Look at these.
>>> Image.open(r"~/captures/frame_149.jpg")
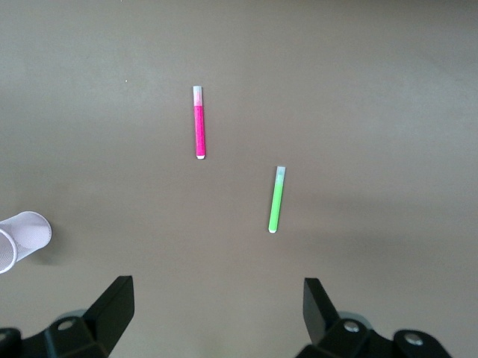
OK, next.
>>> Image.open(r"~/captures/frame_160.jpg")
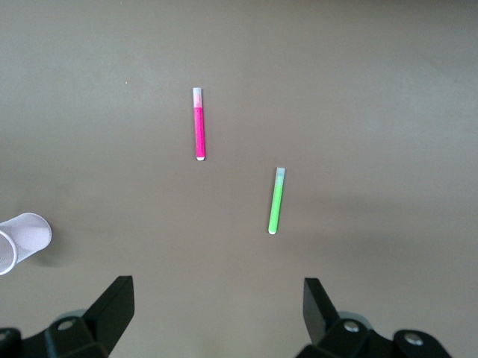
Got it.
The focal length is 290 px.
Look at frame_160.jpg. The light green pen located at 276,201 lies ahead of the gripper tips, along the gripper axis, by 394 millimetres.
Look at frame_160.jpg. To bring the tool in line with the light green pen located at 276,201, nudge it right.
